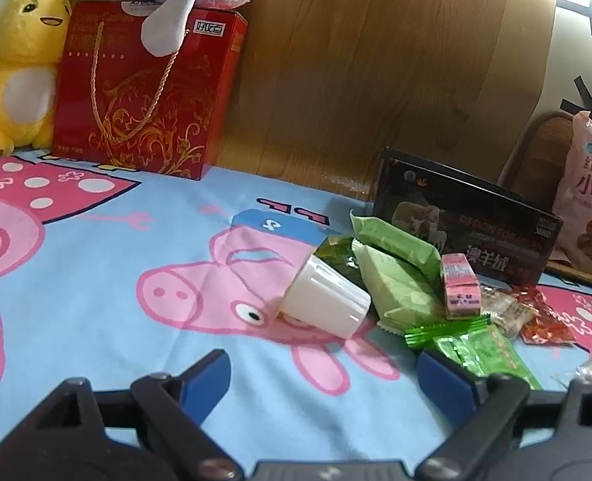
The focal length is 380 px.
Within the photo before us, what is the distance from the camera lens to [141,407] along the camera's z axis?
78 millimetres

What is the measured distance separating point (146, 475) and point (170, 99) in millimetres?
404

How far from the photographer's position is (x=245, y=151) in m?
0.524

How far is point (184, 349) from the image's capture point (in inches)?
6.96

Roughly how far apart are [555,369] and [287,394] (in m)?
0.206

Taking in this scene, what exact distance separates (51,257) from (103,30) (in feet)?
0.933

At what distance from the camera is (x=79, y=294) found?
191 mm

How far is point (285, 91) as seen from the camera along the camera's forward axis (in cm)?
48.5

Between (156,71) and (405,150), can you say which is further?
(405,150)

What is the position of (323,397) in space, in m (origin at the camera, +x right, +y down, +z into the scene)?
(0.012, 0.074, 0.168)

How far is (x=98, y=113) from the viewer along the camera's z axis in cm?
38.5

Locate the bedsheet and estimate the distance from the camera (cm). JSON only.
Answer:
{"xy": [90, 273], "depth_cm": 21.1}

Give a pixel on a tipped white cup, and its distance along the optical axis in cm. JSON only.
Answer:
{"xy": [325, 297], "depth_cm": 20.2}

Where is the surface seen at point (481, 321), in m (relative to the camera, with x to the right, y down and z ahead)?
(0.116, 0.050, 0.214)

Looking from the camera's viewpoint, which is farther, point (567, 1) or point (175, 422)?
point (567, 1)

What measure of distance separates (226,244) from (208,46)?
229 mm

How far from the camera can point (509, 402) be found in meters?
0.074

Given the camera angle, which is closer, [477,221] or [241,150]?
[477,221]

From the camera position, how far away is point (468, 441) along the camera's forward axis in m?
0.061
